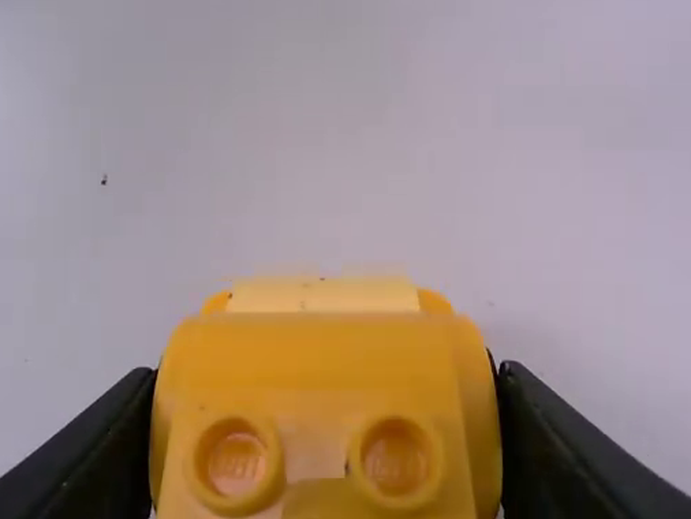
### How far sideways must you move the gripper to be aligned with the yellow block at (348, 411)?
0.3 centimetres right

